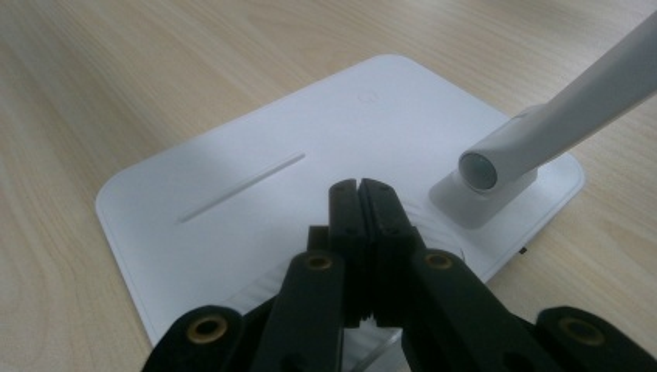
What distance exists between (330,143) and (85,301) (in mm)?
111

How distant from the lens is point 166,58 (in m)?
0.209

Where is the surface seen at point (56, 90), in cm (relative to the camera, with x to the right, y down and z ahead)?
(-15.2, -5.3, 18.7)

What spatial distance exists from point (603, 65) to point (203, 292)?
0.122 meters

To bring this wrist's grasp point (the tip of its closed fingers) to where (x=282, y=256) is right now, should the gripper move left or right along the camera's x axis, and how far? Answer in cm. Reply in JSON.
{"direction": "left", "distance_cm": 2.5}

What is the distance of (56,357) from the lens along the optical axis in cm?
10.9

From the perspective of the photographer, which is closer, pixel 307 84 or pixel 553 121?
pixel 553 121

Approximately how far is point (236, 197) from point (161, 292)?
0.139 ft

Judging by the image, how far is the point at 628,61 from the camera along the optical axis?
0.066m

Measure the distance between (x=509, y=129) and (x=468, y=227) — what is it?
39 millimetres

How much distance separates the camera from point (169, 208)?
0.430 ft

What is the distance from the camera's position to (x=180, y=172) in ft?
0.464

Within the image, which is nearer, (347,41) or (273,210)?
(273,210)

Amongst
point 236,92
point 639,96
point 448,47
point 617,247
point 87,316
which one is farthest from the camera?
point 448,47

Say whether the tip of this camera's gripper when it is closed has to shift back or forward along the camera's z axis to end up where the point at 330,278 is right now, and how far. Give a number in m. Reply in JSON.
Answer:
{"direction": "back", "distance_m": 0.048}

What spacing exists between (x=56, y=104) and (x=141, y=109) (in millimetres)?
46

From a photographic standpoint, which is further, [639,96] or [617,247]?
[617,247]

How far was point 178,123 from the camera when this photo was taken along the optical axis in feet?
0.572

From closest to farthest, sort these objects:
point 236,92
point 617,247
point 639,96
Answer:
point 639,96 < point 617,247 < point 236,92

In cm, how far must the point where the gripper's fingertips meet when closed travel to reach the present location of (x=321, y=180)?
3.0

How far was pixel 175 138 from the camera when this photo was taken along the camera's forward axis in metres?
0.168

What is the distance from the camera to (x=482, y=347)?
0.157 feet

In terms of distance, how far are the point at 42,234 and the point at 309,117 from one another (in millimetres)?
121

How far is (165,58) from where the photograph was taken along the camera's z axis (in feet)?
0.684

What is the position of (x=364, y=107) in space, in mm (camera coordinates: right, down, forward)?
(18, -39, 166)

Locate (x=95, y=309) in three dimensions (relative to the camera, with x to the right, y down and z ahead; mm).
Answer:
(-82, 43, 118)

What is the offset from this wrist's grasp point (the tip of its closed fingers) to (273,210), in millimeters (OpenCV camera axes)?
(-30, 3, 17)
